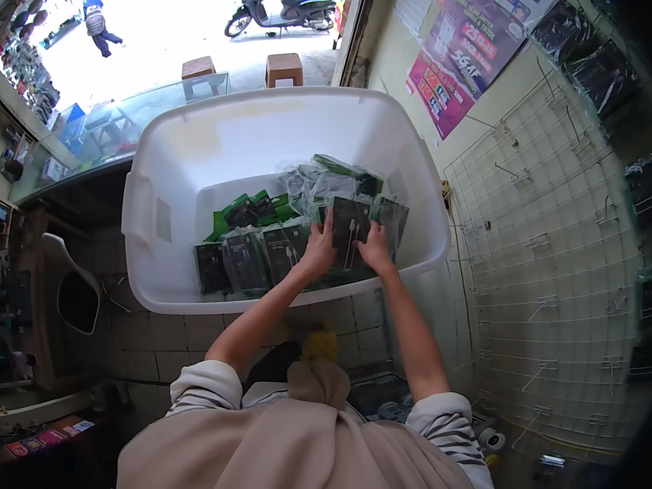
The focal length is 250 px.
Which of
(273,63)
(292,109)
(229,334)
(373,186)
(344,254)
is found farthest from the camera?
(273,63)

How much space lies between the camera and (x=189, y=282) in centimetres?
66.6

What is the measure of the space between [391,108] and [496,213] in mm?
465

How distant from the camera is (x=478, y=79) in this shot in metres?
0.568

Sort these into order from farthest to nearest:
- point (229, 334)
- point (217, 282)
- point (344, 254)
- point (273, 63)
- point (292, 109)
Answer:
point (273, 63) → point (217, 282) → point (292, 109) → point (344, 254) → point (229, 334)

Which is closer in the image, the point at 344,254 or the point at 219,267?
the point at 344,254

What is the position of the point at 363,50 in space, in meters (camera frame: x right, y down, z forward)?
(0.258, -1.194, 1.193)

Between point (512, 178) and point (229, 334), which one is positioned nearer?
point (229, 334)

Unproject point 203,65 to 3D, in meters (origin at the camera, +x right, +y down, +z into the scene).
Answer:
(-1.014, -1.529, 1.542)

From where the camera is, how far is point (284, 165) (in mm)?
845

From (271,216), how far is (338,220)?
1.023 feet

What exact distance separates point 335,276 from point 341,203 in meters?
0.162

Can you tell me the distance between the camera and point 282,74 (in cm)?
169.9

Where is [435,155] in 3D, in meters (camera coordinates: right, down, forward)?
(0.471, -0.372, 0.942)

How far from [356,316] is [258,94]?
5.081 feet

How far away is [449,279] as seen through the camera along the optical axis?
970mm

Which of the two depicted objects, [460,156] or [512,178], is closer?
[512,178]

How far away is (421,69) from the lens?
82.5 centimetres

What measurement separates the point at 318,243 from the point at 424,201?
0.306 meters

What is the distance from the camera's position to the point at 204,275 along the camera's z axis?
684 millimetres

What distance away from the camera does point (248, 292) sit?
2.166ft

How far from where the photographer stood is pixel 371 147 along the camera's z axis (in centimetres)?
75.8

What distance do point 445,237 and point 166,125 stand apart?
75.4 centimetres
